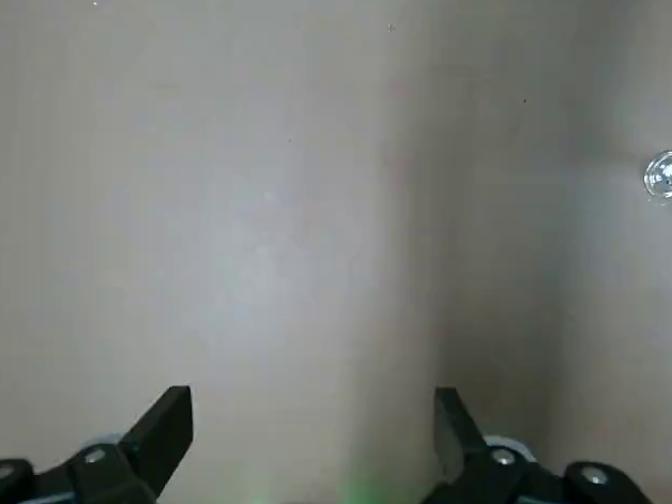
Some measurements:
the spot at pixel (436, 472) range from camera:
65.5 cm.
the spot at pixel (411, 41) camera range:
50.7 cm.
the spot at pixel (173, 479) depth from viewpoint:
67.1 cm.
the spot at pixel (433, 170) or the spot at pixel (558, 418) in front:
The spot at pixel (433, 170).
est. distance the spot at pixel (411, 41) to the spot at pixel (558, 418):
58.4 cm.
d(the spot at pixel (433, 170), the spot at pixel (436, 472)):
47.4 cm.
